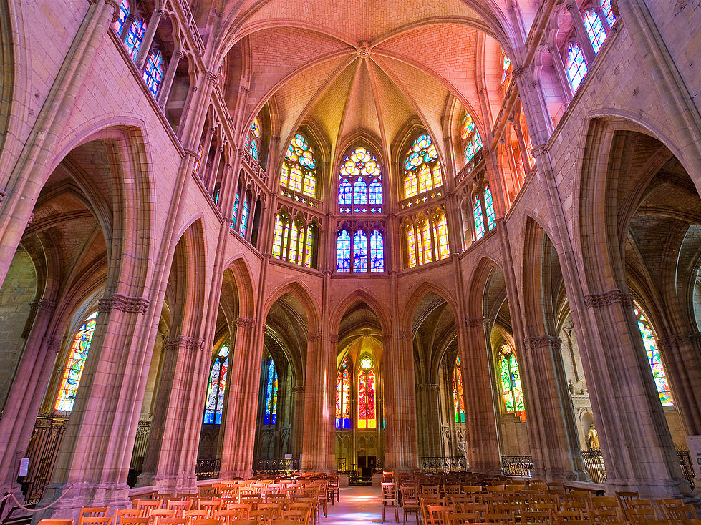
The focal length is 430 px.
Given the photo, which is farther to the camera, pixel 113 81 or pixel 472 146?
pixel 472 146

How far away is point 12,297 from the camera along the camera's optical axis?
18.1m

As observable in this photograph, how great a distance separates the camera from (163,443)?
14.0m

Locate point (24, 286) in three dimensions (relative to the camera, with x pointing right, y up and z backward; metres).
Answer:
(-13.73, -1.01, -18.29)

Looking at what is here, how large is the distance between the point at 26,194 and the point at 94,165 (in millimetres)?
5829

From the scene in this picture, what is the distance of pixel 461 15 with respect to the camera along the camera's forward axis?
19406mm

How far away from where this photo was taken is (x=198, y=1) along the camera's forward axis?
54.4 ft

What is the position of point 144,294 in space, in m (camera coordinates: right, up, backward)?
(-5.56, -0.87, -11.68)

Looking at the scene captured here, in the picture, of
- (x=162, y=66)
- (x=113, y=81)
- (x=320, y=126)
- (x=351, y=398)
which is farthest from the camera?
(x=351, y=398)

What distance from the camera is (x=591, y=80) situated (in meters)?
11.2

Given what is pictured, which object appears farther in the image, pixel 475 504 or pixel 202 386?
pixel 202 386

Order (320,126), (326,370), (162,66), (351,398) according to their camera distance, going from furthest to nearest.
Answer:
(351,398), (320,126), (326,370), (162,66)

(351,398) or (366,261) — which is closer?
(366,261)

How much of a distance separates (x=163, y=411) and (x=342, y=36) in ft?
65.4

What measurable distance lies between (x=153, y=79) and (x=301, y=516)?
1293 centimetres

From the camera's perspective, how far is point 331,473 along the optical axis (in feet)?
64.4

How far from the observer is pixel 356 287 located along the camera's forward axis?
2420 centimetres

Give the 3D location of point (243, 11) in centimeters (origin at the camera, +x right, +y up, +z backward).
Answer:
(-433, 1023, -1747)

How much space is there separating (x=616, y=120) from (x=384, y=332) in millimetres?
15677

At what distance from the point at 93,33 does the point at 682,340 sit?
21.4 m

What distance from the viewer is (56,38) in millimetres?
8332

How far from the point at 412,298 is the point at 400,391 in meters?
5.05

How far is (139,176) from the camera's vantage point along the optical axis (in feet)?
39.3
